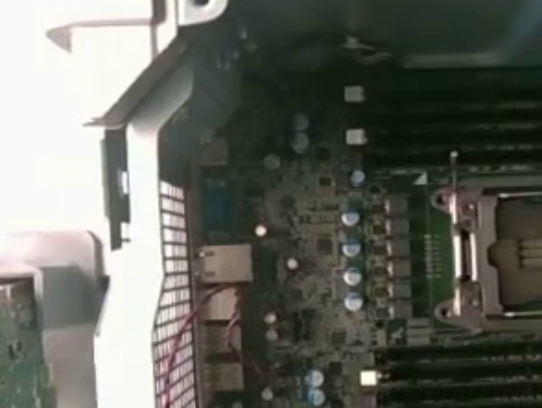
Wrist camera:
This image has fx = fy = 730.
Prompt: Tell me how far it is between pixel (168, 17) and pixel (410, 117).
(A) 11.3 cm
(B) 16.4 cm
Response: B

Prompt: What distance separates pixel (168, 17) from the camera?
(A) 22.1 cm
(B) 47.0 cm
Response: A

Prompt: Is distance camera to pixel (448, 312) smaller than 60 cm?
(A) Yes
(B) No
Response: A

